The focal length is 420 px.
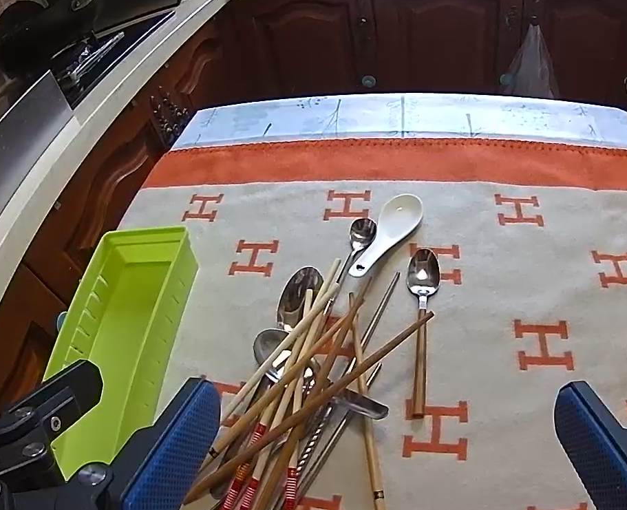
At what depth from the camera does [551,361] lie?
0.283 m

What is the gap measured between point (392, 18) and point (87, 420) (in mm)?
1006

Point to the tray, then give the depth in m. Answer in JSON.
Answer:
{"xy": [120, 323], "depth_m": 0.408}

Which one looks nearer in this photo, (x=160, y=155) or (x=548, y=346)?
(x=548, y=346)

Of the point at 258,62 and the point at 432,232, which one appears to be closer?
the point at 432,232

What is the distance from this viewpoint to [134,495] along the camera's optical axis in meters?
0.072

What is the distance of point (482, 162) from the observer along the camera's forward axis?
1.428 feet

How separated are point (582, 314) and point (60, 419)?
360 millimetres

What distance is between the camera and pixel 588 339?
28.4 cm

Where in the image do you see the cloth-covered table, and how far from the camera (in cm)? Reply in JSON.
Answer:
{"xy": [409, 115], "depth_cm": 52.4}

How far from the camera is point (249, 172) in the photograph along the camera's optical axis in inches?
20.12

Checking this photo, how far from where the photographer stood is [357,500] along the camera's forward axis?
0.258 meters

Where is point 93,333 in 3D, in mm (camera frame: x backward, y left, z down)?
(-400, 237, 78)

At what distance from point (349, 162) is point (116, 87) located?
0.412 metres

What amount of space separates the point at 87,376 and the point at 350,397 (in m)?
0.190

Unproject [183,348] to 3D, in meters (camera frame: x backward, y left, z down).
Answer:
(-0.373, 0.122, 0.084)

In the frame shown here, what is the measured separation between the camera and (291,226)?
17.18 inches

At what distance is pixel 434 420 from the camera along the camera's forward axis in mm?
281

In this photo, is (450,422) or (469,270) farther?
(469,270)
